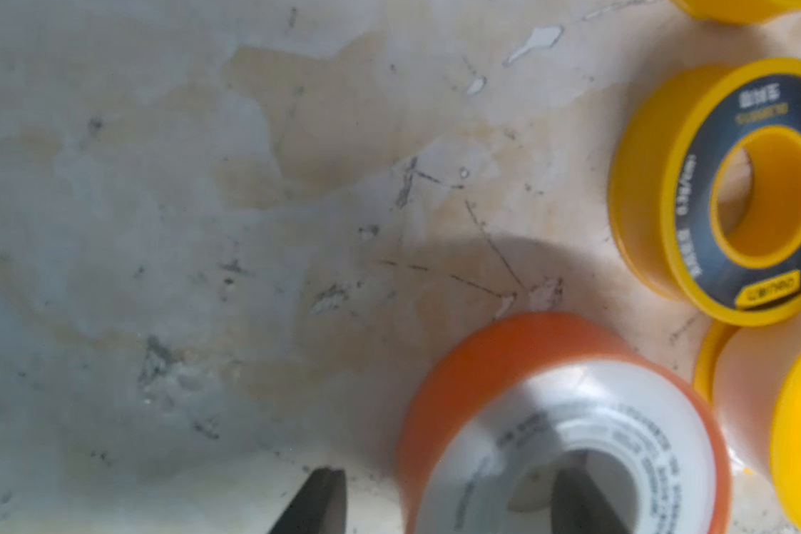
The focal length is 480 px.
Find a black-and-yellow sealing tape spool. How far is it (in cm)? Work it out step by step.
Location: (775, 108)
Opposite edges: (728, 69), (753, 325)
Span in the image = √((753 - 728)² + (325 - 69)²) = 257 px
Actual span ≈ 5.4 cm
Distance from the camera = focal length × actual span / span in the image = 480 × 5.4 / 257 = 10.1 cm
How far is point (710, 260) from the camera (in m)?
0.105
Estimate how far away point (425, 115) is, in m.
0.103
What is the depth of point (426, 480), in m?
0.089
